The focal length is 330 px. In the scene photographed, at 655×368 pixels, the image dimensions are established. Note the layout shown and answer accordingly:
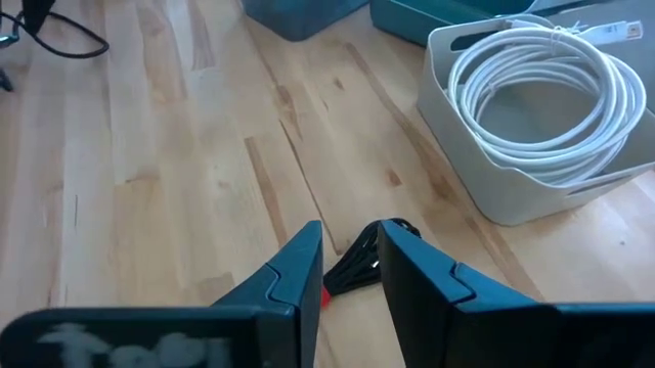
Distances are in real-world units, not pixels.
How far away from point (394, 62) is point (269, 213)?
0.843 ft

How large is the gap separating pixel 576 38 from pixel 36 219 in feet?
1.69

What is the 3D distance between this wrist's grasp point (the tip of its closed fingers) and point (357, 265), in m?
0.17

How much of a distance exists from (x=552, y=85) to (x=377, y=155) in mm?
191

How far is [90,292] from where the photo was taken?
26.6cm

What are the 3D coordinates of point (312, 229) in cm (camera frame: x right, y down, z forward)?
(-0.4, 1.4, 10.1)

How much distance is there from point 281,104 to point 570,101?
29.6 cm

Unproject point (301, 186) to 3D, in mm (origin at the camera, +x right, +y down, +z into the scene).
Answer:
(-24, 5, 323)

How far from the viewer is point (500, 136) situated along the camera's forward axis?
0.36 meters

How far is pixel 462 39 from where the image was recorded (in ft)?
1.14

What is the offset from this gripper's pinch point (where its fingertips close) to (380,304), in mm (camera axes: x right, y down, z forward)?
(32, 79, 155)

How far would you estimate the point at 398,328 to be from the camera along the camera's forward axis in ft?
0.31

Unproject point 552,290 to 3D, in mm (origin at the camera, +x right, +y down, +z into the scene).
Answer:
(186, 90, 271)

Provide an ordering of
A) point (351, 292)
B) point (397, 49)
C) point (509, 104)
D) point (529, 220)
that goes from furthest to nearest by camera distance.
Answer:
1. point (397, 49)
2. point (509, 104)
3. point (529, 220)
4. point (351, 292)

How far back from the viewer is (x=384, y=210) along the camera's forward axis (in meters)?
0.31

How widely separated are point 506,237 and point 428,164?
0.325 ft

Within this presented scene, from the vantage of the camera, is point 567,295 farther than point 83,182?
No

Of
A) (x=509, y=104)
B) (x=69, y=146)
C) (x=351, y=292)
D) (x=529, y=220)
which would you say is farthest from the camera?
(x=509, y=104)

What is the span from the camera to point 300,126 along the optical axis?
36.4 cm

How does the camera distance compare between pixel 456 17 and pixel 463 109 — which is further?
pixel 456 17

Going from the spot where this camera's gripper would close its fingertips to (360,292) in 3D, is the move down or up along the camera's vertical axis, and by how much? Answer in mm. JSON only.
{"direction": "down", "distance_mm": 71}

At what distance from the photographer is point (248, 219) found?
0.30 m

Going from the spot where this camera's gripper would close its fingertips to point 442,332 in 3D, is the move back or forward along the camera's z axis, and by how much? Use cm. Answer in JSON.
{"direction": "back", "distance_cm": 4.2}

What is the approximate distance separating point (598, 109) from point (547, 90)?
83 millimetres

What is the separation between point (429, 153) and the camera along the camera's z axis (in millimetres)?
347

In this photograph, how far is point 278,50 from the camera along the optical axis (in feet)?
1.43

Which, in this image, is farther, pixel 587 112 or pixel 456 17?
pixel 456 17
